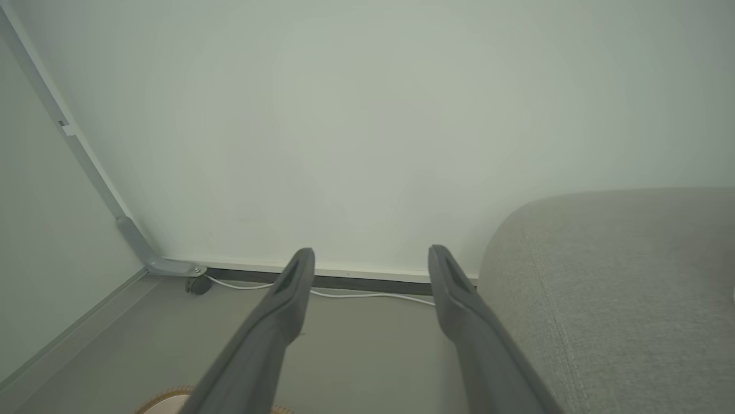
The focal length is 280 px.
point x=414, y=165 distance to camera - 54.6 centimetres
point x=590, y=361 distance from viewpoint - 18.3 centimetres
range to point x=150, y=50 - 54.1 centimetres
point x=618, y=187 ↔ point x=295, y=279 distance - 60.4 centimetres
